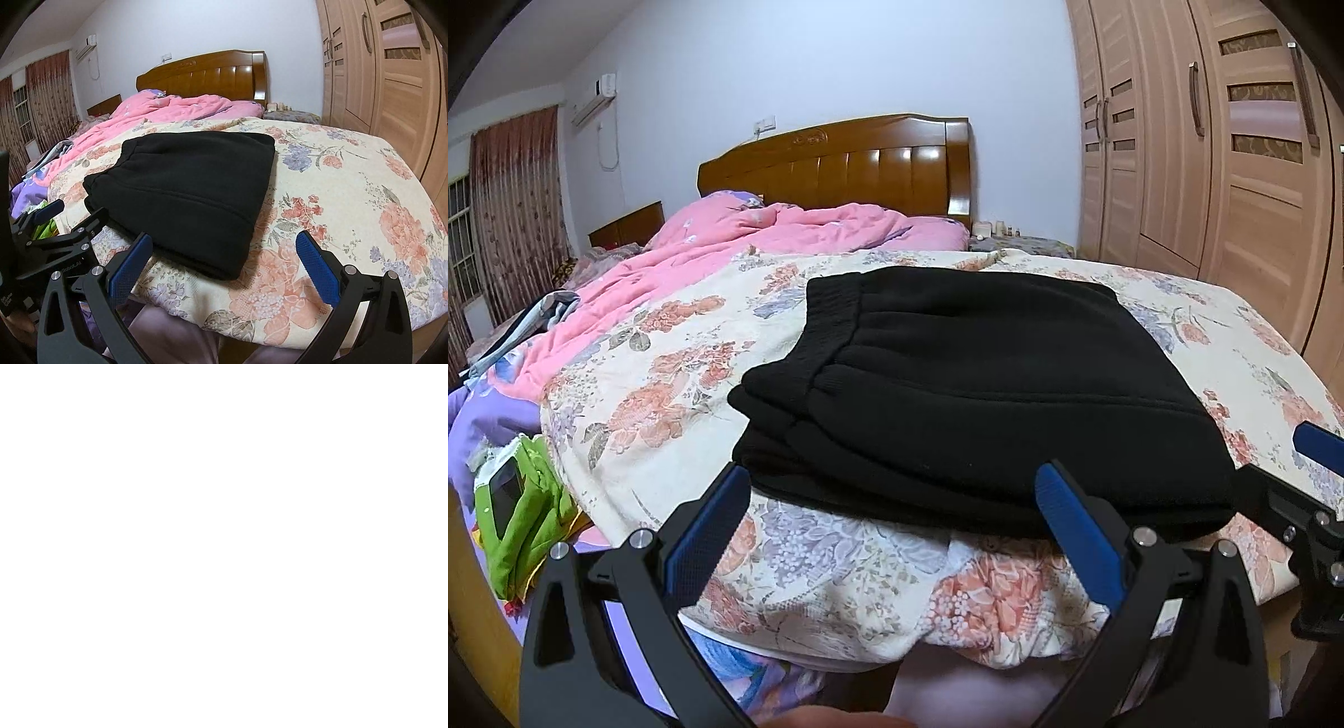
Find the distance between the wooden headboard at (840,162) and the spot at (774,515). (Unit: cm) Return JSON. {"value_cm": 193.3}
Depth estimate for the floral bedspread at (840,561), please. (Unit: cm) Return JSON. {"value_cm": 16.4}
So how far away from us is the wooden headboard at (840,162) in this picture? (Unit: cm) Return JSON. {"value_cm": 165.9}
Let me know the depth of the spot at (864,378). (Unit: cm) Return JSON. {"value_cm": 17.8}
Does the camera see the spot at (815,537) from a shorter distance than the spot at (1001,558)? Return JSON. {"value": false}
